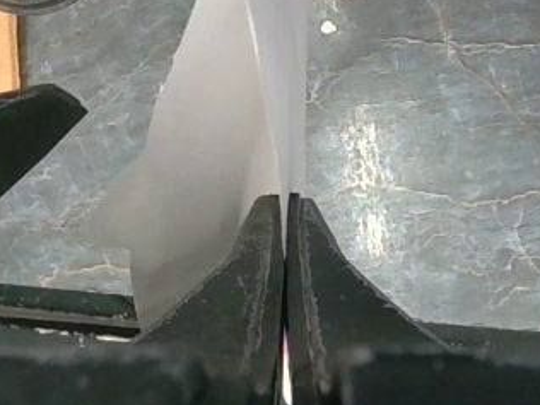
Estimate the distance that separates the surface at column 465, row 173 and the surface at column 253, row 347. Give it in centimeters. My estimate is 27.2 cm.
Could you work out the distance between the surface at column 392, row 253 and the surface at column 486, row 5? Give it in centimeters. Roughly 12.9 cm.
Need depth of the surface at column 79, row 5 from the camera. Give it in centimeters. 38.4 cm.
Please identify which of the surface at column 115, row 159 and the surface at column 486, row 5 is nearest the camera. The surface at column 486, row 5, I think.
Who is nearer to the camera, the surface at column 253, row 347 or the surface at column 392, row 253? It looks like the surface at column 253, row 347 is nearer.
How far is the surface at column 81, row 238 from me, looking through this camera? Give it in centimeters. 44.6 cm or so.
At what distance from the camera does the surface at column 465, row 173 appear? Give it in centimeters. Depth: 33.4 cm.
